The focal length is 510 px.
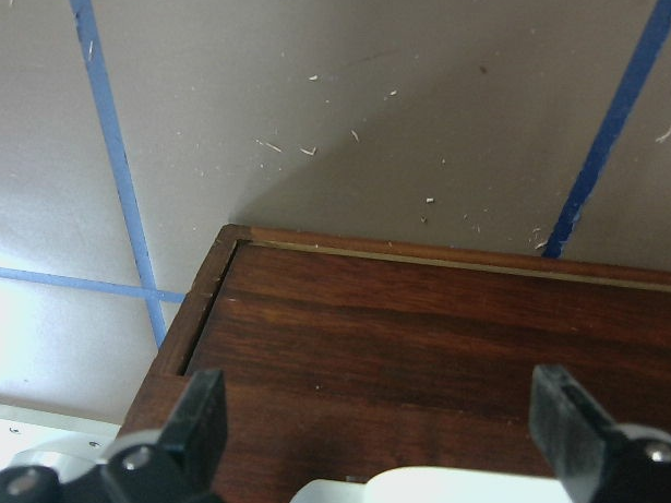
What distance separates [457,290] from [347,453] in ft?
0.344

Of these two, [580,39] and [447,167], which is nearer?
[580,39]

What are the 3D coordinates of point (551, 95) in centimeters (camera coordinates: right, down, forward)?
(9.4, -6.8, 21.9)

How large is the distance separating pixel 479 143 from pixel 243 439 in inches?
6.51

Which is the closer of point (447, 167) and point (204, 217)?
point (447, 167)

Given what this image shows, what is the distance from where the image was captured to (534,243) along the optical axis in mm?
273

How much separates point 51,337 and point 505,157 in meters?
0.354

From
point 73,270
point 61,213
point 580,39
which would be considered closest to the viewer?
point 580,39

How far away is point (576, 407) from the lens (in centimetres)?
11.5

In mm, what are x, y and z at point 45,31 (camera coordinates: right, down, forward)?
(-133, -101, 233)

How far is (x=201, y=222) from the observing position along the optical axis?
0.295m

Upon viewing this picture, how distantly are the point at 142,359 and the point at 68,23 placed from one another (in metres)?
0.252

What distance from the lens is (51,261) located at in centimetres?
33.6

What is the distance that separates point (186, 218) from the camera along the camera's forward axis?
29.6cm

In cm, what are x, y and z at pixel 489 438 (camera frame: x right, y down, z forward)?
(5.8, 7.1, 19.3)

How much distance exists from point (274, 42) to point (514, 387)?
0.592 ft

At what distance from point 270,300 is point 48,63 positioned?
15.5cm

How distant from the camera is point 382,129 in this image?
0.792 ft

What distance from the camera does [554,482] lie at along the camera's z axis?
0.176m

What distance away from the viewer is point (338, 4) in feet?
0.682

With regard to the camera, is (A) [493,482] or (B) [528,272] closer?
(A) [493,482]

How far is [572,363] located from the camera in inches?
8.88

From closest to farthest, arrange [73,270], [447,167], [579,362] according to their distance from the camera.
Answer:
1. [579,362]
2. [447,167]
3. [73,270]
